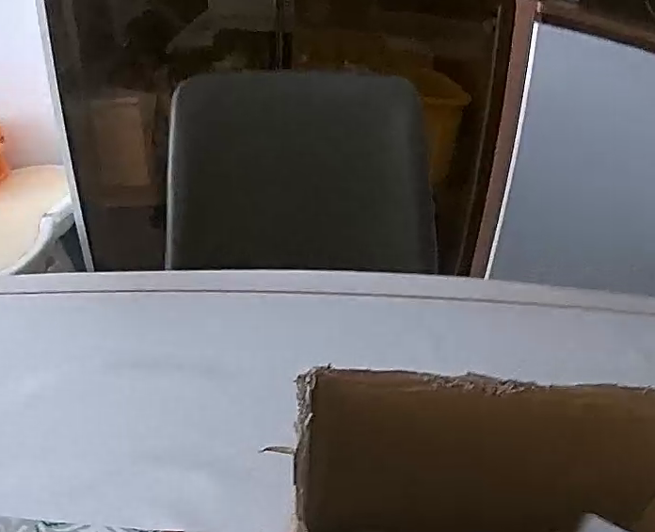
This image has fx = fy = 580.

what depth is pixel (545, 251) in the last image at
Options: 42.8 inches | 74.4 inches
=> 42.8 inches
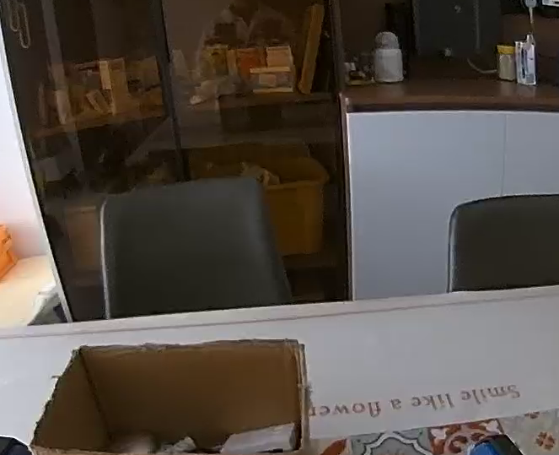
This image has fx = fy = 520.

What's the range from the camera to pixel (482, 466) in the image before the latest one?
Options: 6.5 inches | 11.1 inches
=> 11.1 inches
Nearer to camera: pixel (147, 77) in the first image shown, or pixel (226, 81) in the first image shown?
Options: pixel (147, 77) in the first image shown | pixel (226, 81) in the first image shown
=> pixel (226, 81) in the first image shown
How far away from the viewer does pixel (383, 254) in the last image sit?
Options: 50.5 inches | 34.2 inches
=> 50.5 inches
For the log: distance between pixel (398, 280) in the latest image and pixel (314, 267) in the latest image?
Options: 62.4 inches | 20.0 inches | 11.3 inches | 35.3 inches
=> 11.3 inches
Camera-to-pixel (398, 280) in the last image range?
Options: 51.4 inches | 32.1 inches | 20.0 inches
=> 51.4 inches
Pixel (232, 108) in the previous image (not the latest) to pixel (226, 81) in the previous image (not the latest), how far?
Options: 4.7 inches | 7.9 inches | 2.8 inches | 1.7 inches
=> 1.7 inches
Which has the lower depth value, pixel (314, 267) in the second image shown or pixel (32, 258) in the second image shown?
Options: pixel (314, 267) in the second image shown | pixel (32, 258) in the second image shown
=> pixel (314, 267) in the second image shown
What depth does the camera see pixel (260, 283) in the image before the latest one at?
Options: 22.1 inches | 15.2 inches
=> 22.1 inches
